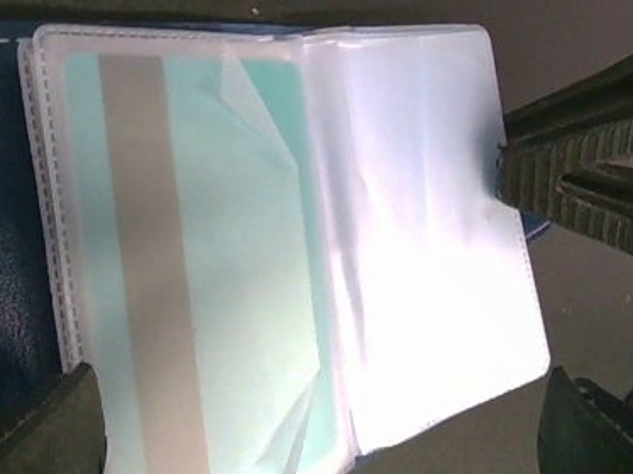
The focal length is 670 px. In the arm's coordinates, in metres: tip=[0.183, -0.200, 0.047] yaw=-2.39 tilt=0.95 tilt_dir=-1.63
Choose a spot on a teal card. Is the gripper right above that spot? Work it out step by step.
Teal card: at (266, 278)
Where the gripper would land: (195, 385)
Error right in the picture ≈ 0.016 m
Error up in the picture ≈ 0.020 m
Picture right, in the arm's axes = (cos(yaw), sin(yaw)) = (cos(-2.39), sin(-2.39)) = (-0.731, -0.683)
Picture up, in the arm's axes = (-sin(yaw), cos(yaw)) = (0.683, -0.731)
Move = error right × picture right + error up × picture up = 0.016 × (-0.731, -0.683) + 0.020 × (0.683, -0.731) = (0.002, -0.026) m
Goal = tip + move = (0.183, -0.200) + (0.002, -0.026) = (0.185, -0.226) m
Length of the move = √(0.002² + (-0.026)²) = 0.026 m
Lined up (within 0.02 m)? 0.026 ≥ 0.02, so no
